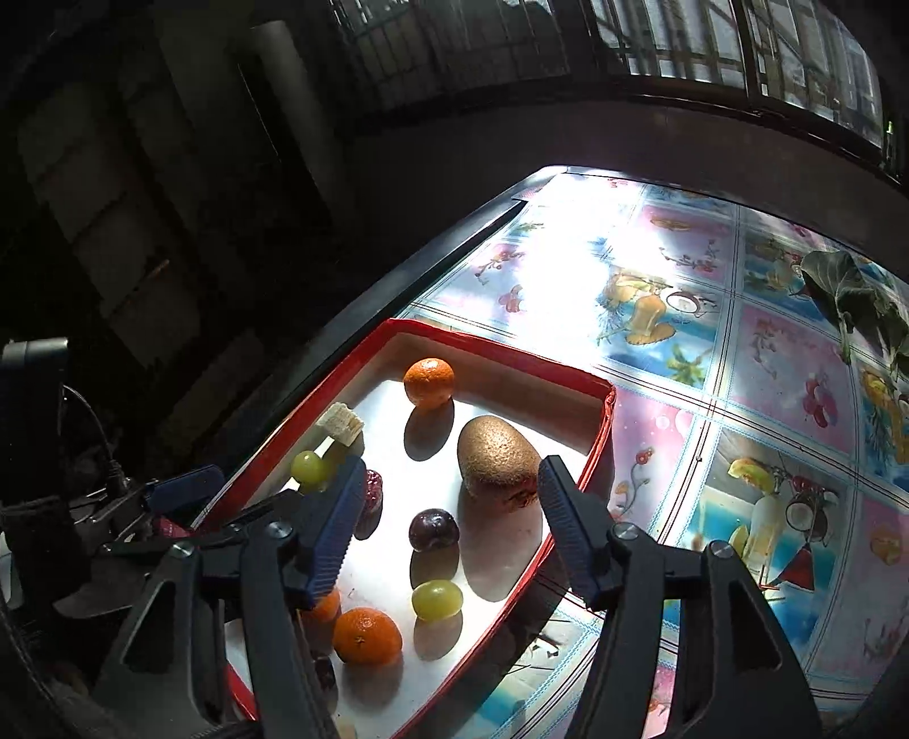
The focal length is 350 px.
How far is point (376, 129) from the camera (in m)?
1.485
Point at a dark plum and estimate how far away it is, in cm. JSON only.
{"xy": [433, 527], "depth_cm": 17.4}
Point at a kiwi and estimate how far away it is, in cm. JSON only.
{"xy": [497, 460], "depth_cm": 16.8}
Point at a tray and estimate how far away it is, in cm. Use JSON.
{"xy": [560, 406], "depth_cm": 22.4}
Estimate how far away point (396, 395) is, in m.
0.280
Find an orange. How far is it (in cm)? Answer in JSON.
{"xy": [367, 637], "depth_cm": 13.0}
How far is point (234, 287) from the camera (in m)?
1.487
